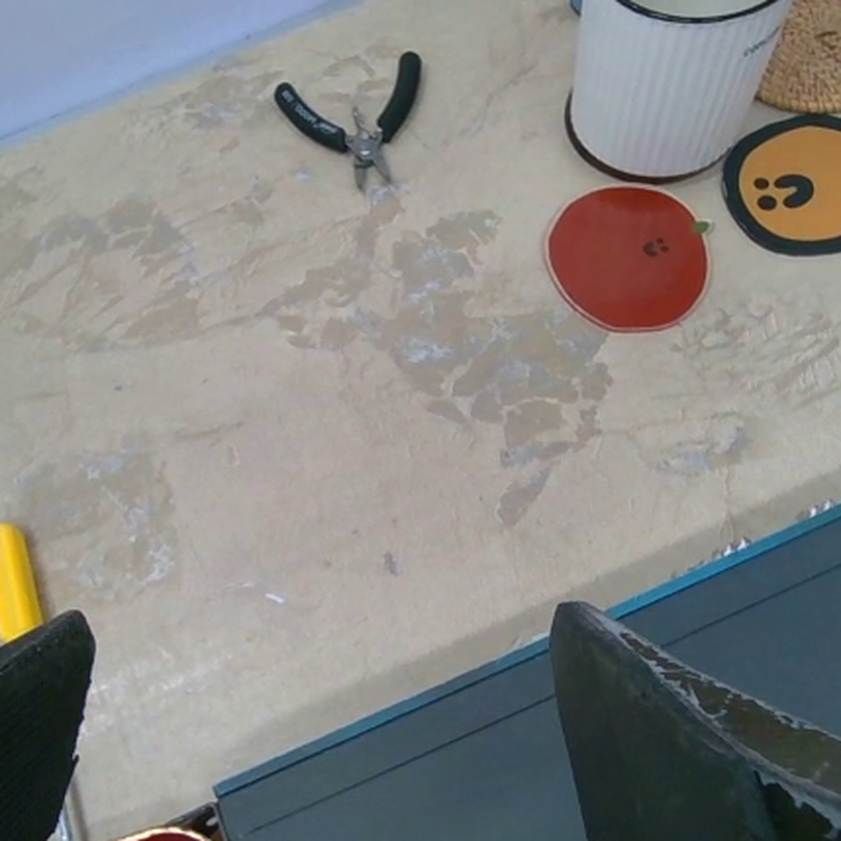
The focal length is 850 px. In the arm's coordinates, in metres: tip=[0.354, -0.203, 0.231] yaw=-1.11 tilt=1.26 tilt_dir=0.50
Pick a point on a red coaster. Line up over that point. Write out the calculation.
Red coaster: at (626, 255)
Where the gripper would land: (403, 746)
Offset right in the picture ≈ 0.114 m
Offset up in the picture ≈ 0.238 m
Picture right, in the arm's axes = (cos(yaw), sin(yaw)) = (cos(-1.11), sin(-1.11)) = (0.445, -0.896)
Picture up, in the arm's axes = (-sin(yaw), cos(yaw)) = (0.896, 0.445)
Move = offset right · picture right + offset up · picture up = 0.114 · (0.445, -0.896) + 0.238 · (0.896, 0.445) = (0.264, 0.004) m
Goal = tip + move = (0.354, -0.203) + (0.264, 0.004) = (0.618, -0.199) m
Length of the move = √(0.264² + 0.004²) = 0.264 m
Lined up before moving (within 0.02 m)? 0.264 ≥ 0.02, so no
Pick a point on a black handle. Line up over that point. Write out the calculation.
Black handle: at (326, 136)
Where the gripper would land: (403, 746)
Offset right in the picture ≈ -0.038 m
Offset up in the picture ≈ 0.325 m
Picture right, in the arm's axes = (cos(yaw), sin(yaw)) = (cos(-1.11), sin(-1.11)) = (0.445, -0.896)
Picture up, in the arm's axes = (-sin(yaw), cos(yaw)) = (0.896, 0.445)
Move = offset right · picture right + offset up · picture up = -0.038 · (0.445, -0.896) + 0.325 · (0.896, 0.445) = (0.274, 0.179) m
Goal = tip + move = (0.354, -0.203) + (0.274, 0.179) = (0.628, -0.024) m
Length of the move = √(0.274² + 0.179²) = 0.327 m
Lined up before moving (within 0.02 m)? 0.327 ≥ 0.02, so no
